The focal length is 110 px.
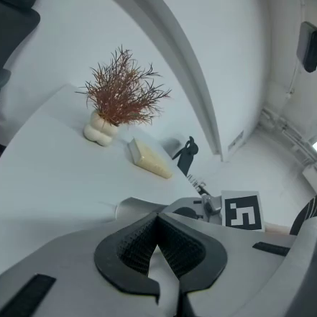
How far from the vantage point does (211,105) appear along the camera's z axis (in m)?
1.13

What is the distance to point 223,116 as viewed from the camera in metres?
1.36

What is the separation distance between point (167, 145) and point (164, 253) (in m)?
1.41

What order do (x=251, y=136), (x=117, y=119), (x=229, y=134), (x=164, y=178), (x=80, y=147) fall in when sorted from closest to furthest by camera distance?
(x=80, y=147), (x=117, y=119), (x=164, y=178), (x=229, y=134), (x=251, y=136)

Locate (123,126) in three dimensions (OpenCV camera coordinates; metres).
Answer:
(-0.225, -0.204, 0.659)

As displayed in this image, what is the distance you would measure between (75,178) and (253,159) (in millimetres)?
3768

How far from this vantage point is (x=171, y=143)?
1501 mm

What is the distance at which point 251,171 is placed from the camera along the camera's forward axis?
99.28 inches

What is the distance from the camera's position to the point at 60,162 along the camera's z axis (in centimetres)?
16.9

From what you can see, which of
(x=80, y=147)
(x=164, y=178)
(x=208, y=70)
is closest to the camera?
(x=80, y=147)

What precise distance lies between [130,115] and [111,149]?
0.461 feet

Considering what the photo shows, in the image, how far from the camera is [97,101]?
0.785 ft

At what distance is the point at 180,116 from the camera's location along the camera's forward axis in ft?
3.97

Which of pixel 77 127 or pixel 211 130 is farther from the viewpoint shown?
pixel 211 130

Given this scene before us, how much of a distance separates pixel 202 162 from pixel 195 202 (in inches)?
99.36

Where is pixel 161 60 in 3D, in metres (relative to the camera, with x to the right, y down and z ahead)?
(0.028, -0.767, 0.679)

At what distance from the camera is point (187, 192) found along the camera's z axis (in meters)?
0.65

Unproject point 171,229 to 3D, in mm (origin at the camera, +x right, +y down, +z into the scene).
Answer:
(11, 57, 78)

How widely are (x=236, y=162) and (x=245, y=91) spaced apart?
7.283 ft

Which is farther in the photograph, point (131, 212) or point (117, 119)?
point (117, 119)

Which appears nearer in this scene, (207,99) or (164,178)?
(164,178)

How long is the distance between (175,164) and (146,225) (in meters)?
0.97

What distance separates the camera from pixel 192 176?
2.75 metres
